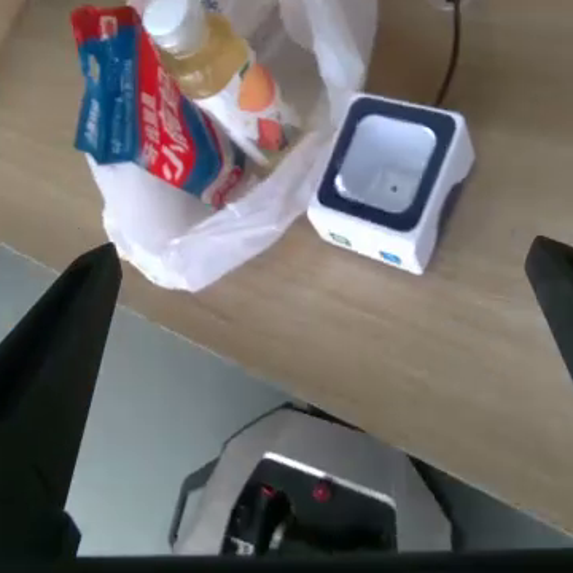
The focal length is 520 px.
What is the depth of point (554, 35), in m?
0.429
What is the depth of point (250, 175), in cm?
50.9
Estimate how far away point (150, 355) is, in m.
1.362
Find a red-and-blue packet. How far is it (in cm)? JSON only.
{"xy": [142, 126], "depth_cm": 40.7}
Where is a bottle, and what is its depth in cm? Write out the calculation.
Pixel: (209, 58)
Edges: (194, 100), (250, 51)
Apparent size = √((250 - 194)² + (100 - 51)²) = 74 px
Physical size ≈ 5.7 cm
Depth = focal length · physical size / apparent size = 520 · 5.7 / 74 = 40.1 cm
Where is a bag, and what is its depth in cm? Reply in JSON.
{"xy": [183, 241], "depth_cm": 42.0}
